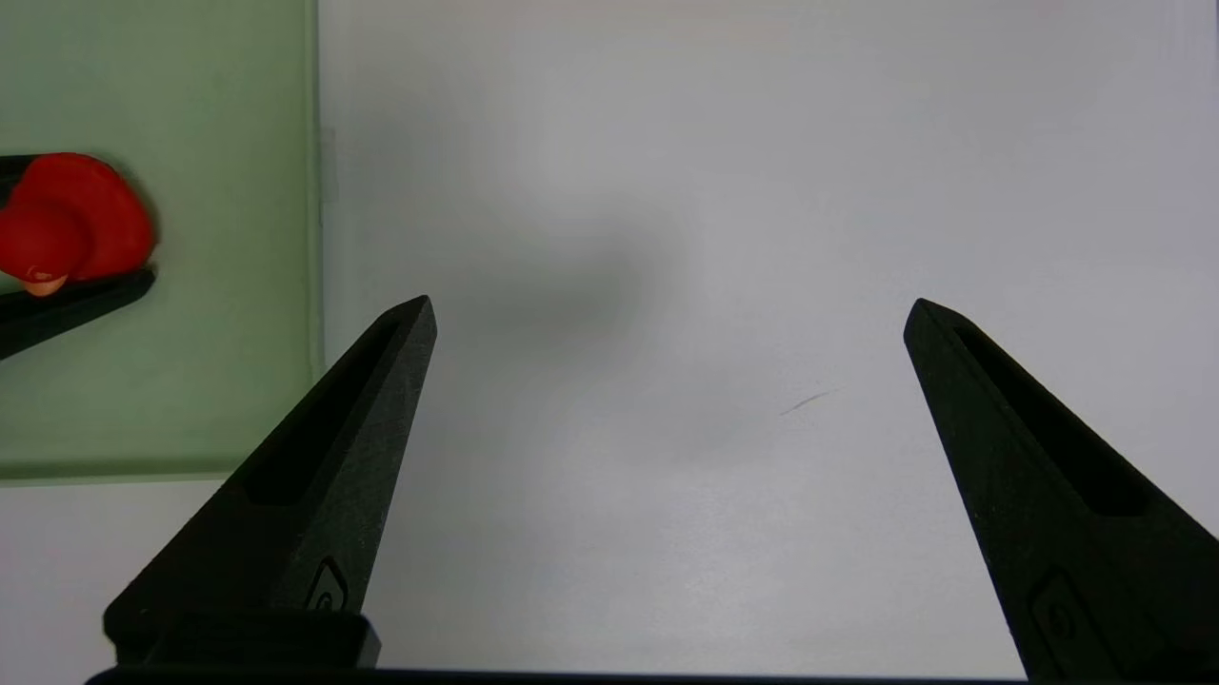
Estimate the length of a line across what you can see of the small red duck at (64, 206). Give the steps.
Physical size ≈ 4.9 cm
Opposite edges: (49, 154), (85, 279)
Apparent size = √((85 - 49)² + (279 - 154)²) = 130 px
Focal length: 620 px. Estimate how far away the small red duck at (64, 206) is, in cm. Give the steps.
Distance = focal length × physical size / apparent size = 620 × 4.9 / 130 = 23.4 cm
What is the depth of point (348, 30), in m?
0.257
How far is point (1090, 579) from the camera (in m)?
0.068
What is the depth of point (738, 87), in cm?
26.9
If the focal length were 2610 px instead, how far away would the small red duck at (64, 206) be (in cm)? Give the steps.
Distance = focal length × physical size / apparent size = 2610 × 4.9 / 130 = 98.4 cm
